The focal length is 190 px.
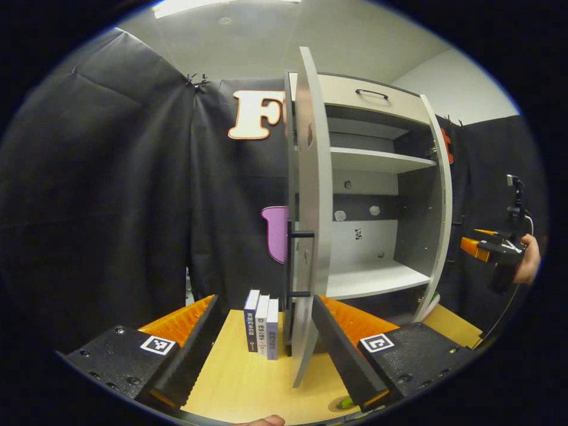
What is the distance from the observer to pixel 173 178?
61.4 cm

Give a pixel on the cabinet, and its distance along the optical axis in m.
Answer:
(378, 177), 0.731 m

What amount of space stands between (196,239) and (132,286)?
38.6 centimetres

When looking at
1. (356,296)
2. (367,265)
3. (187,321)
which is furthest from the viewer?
(367,265)

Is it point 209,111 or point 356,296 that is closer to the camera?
point 356,296

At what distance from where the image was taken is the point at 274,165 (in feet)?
2.595

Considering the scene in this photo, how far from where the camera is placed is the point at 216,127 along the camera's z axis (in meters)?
0.751

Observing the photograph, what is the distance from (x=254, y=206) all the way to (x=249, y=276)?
1.215 feet

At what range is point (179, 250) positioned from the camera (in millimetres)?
643

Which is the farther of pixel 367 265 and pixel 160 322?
pixel 367 265

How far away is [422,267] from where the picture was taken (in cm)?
53.9

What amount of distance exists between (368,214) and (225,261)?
0.671m

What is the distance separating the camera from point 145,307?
0.412 metres

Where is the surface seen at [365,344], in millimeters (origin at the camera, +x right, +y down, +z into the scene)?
(41, 70, 63)

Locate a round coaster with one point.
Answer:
[340, 405]

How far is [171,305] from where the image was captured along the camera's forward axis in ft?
1.777

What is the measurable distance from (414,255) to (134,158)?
41.22 inches

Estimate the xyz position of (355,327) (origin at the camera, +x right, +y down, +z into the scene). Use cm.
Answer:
(4.6, 7.8, 8.9)

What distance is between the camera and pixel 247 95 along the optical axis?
2.422ft
